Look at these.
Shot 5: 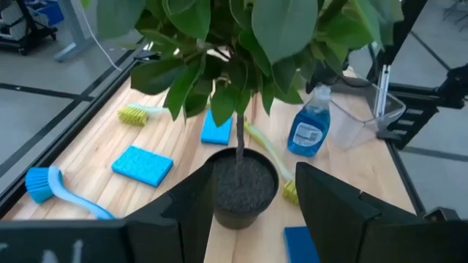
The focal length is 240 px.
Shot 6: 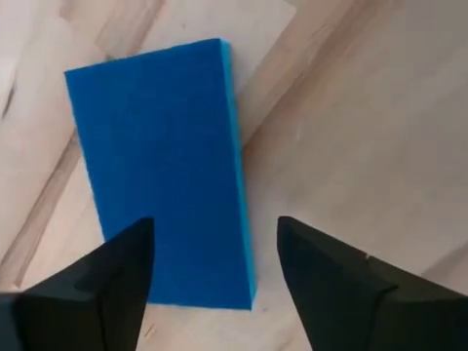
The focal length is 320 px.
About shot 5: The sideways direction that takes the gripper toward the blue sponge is left.
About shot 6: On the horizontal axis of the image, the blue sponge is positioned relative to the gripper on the left.
